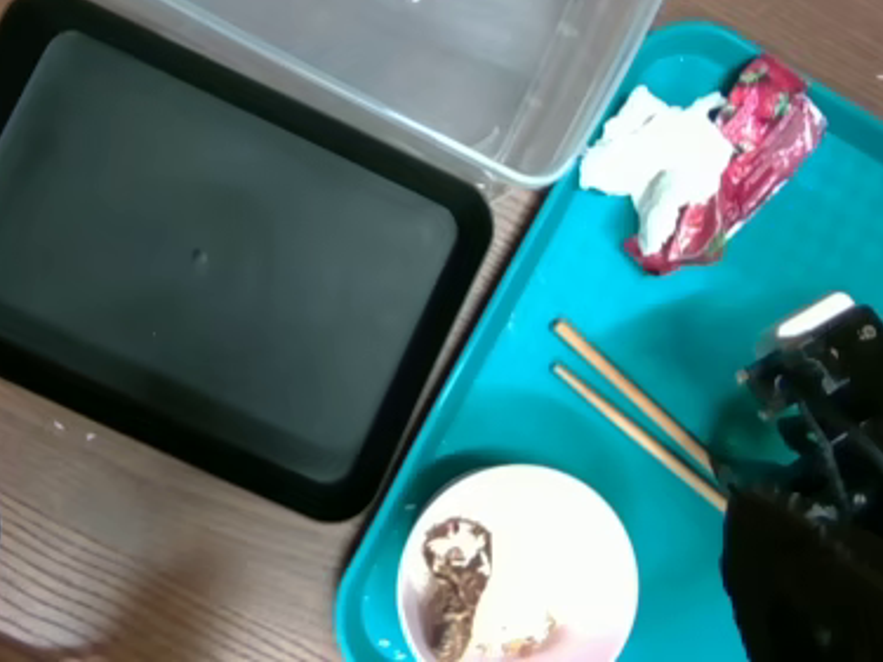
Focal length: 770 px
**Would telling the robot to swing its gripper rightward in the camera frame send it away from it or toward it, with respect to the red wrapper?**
toward it

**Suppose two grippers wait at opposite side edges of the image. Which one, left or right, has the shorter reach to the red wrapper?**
right

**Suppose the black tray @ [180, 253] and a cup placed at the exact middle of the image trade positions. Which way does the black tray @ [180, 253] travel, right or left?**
right

